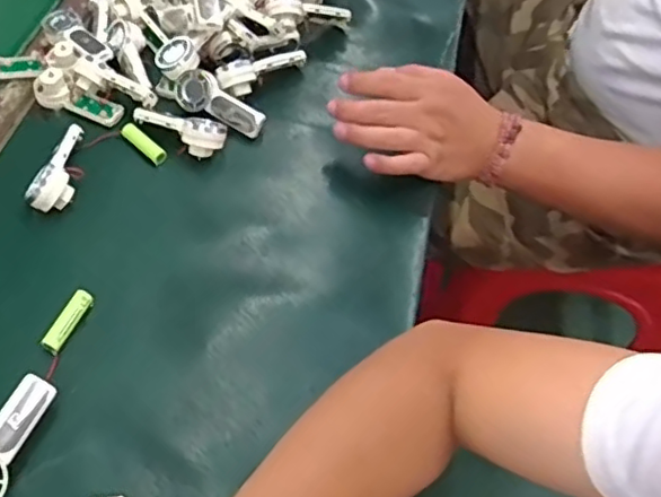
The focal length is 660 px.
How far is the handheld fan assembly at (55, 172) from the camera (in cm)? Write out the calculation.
Opposite edges: (83, 130), (31, 208)
Physical size ~ 8.2 cm
Size in the image = sqrt((83 - 31)**2 + (208 - 130)**2) = 94 px
Depth = focal length * physical size / size in the image = 660 * 8.2 / 94 = 57.6 cm
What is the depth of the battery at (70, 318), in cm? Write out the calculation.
Opposite edges: (88, 292), (46, 350)
Physical size ~ 5.5 cm
Size in the image = sqrt((88 - 46)**2 + (350 - 292)**2) = 72 px
Depth = focal length * physical size / size in the image = 660 * 5.5 / 72 = 50.4 cm
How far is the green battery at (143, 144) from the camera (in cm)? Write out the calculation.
Opposite edges: (123, 126), (163, 162)
Physical size ~ 5.0 cm
Size in the image = sqrt((163 - 123)**2 + (162 - 126)**2) = 54 px
Depth = focal length * physical size / size in the image = 660 * 5.0 / 54 = 61.1 cm
